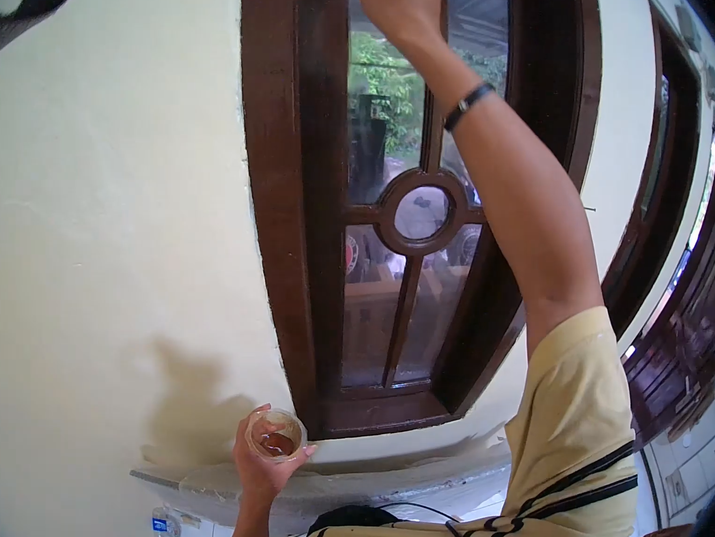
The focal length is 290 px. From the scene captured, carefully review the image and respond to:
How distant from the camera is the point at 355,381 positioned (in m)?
1.39

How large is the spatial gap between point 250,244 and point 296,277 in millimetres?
80

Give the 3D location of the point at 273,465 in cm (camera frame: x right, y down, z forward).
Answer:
(-10.3, 25.4, 29.4)

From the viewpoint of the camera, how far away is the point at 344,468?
831 mm

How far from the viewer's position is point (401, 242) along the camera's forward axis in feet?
1.60

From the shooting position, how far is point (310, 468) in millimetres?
899

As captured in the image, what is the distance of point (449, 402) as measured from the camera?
72.1cm

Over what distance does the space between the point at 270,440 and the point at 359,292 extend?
2.971 ft

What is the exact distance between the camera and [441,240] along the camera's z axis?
1.628ft

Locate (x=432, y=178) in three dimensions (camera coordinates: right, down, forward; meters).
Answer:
(0.120, -0.141, 0.430)

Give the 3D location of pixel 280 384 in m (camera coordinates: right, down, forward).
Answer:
(-0.146, 0.226, 0.513)

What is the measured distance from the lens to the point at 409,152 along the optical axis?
1.352ft

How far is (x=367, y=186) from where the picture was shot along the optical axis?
43.1 cm

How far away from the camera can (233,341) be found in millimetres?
420
